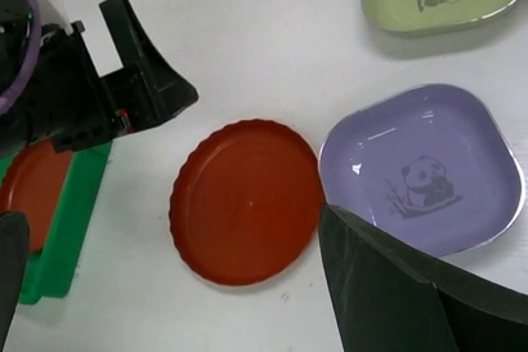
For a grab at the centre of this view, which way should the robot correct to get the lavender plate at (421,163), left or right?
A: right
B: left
A

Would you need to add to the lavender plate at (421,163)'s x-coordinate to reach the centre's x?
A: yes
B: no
B

